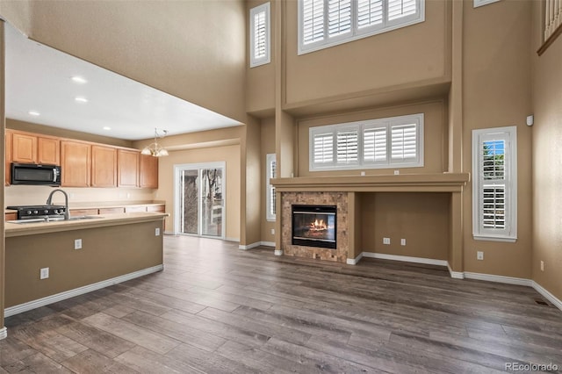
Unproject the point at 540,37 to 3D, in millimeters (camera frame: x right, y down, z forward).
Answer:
(3296, -1901, 3414)

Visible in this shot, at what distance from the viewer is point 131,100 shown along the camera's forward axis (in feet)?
14.6

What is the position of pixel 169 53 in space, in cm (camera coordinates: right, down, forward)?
(-173, -207, 415)

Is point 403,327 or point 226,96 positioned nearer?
point 403,327

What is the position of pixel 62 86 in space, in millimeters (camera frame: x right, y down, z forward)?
(-3147, -1450, 3877)

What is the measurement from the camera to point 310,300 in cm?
320

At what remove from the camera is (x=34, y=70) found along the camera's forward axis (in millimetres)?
3350

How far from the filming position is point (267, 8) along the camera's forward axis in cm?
580

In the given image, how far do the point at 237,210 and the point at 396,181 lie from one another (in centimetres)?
404

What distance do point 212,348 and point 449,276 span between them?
368 cm

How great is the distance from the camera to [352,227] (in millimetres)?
4844

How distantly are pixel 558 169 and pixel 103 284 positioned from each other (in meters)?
5.74

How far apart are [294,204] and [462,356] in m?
3.65

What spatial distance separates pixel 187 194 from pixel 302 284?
533cm

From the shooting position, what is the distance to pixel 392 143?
5.09 m

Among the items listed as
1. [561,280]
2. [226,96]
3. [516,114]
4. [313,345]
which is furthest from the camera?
[226,96]

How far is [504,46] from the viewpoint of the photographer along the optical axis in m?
3.81

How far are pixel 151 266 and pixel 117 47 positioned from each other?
10.4 ft

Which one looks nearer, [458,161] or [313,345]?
[313,345]

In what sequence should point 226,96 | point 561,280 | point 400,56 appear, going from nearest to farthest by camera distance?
point 561,280, point 400,56, point 226,96

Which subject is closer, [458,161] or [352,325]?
[352,325]

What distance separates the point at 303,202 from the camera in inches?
210

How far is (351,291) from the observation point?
3520 millimetres
